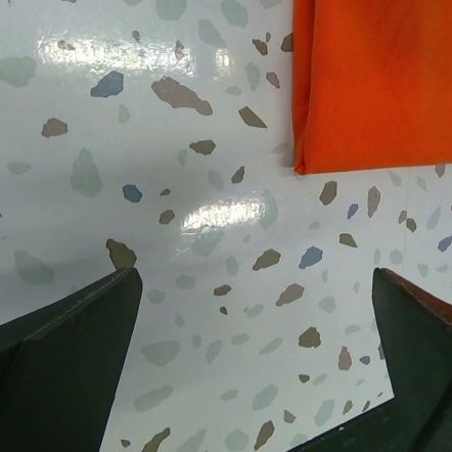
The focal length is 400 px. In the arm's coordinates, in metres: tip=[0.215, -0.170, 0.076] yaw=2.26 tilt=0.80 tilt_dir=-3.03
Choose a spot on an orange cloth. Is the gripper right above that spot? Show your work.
Orange cloth: pixel (414, 50)
Spot straight below the gripper: (192, 233)
Offset right in the picture ≈ 0.139 m
Offset up in the picture ≈ 0.102 m
Picture right, in the arm's axes = (cos(yaw), sin(yaw)) = (cos(2.26), sin(2.26)) = (-0.636, 0.772)
Picture up, in the arm's axes = (-sin(yaw), cos(yaw)) = (-0.772, -0.636)
Move = offset right × picture right + offset up × picture up = 0.139 × (-0.636, 0.772) + 0.102 × (-0.772, -0.636) = (-0.167, 0.042) m
Target = tip + move = (0.215, -0.170) + (-0.167, 0.042) = (0.048, -0.128) m
Length of the move = √((-0.167)² + 0.042²) = 0.172 m
Lined up (within 0.02 m)? 0.172 ≥ 0.02, so no
